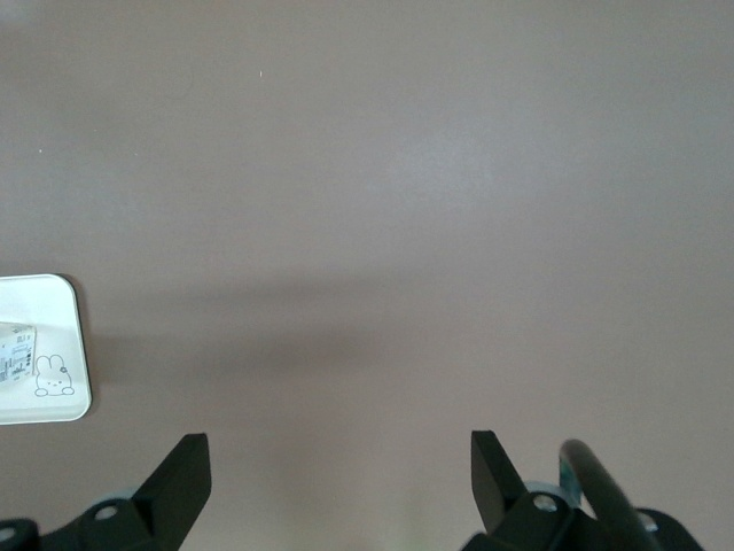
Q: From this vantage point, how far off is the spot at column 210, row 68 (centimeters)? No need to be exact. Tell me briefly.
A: In this image, the depth of the spot at column 210, row 68 is roughly 58 centimeters.
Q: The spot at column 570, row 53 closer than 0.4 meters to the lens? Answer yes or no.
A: no
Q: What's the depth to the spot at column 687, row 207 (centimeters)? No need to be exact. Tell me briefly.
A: In this image, the depth of the spot at column 687, row 207 is roughly 59 centimeters.
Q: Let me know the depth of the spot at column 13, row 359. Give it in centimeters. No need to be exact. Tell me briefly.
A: The camera is separated from the spot at column 13, row 359 by 60 centimeters.
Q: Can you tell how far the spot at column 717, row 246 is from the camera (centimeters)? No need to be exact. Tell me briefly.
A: The spot at column 717, row 246 has a depth from the camera of 59 centimeters.
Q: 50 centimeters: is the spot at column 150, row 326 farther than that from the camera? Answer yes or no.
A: yes
